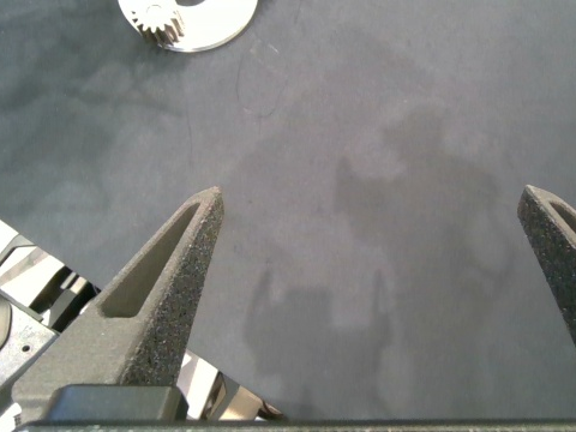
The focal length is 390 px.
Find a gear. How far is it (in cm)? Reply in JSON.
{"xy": [157, 22], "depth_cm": 36.5}
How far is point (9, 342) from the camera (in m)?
0.373
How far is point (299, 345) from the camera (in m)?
0.351
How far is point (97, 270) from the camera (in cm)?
34.8
